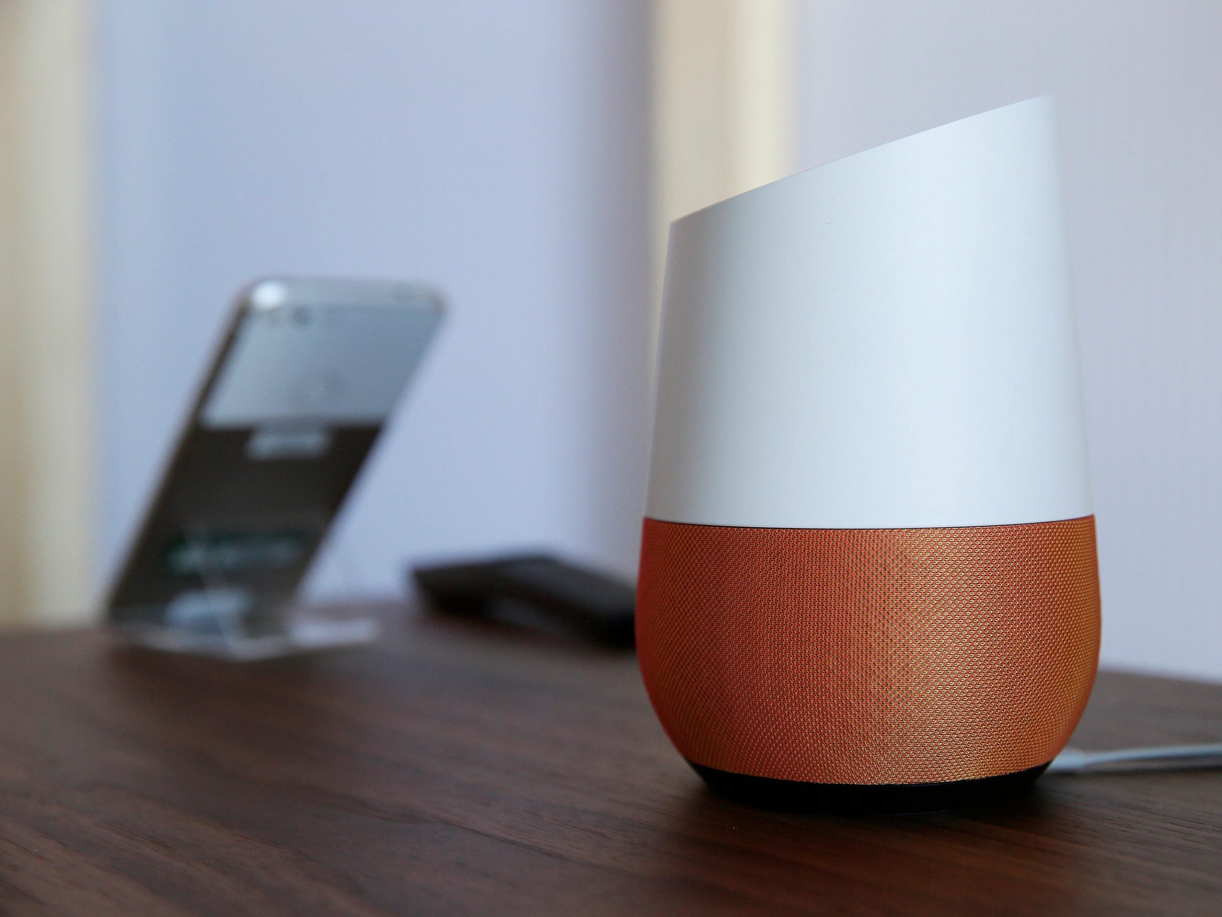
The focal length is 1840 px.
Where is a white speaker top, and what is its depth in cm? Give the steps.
Location: (878, 344)
Edges: (650, 483), (1061, 230)
Apparent size = √((1061 − 650)² + (483 − 230)²) = 483 px
Real size ≈ 9.5 cm
Distance from the camera = focal length × real size / apparent size = 1840 × 9.5 / 483 = 36.2 cm
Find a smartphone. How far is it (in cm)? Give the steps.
Location: (270, 451)
Edges: (138, 637), (375, 282)
Apparent size = √((375 − 138)² + (637 − 282)²) = 427 px
Real size ≈ 14.3 cm
Distance from the camera = focal length × real size / apparent size = 1840 × 14.3 / 427 = 61.6 cm
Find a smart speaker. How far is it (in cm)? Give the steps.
Location: (871, 479)
Edges: (842, 807), (911, 137)
Apparent size = √((911 − 842)² + (807 − 137)²) = 674 px
Real size ≈ 13.4 cm
Distance from the camera = focal length × real size / apparent size = 1840 × 13.4 / 674 = 36.6 cm
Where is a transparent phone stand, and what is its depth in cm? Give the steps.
Location: (242, 627)
Edges: (120, 625), (379, 630)
Apparent size = √((379 − 120)² + (630 − 625)²) = 259 px
Real size ≈ 8.9 cm
Distance from the camera = focal length × real size / apparent size = 1840 × 8.9 / 259 = 63.2 cm
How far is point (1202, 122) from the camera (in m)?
0.745
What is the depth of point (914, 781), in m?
0.368
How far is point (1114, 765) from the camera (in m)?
0.412
